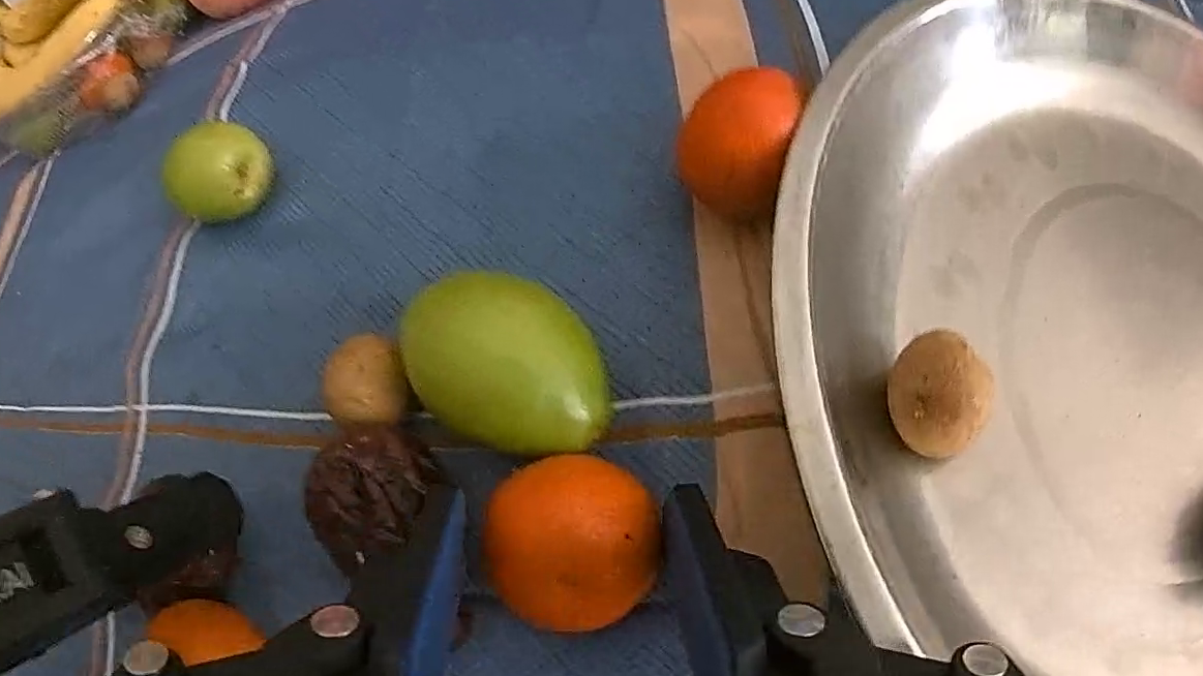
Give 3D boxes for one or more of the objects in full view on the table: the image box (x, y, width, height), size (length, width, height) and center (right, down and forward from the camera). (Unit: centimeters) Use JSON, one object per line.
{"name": "green mango", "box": [399, 272, 213, 185], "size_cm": [4.3, 3.5, 3.0], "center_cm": [-1.9, 0.9, 13.7]}

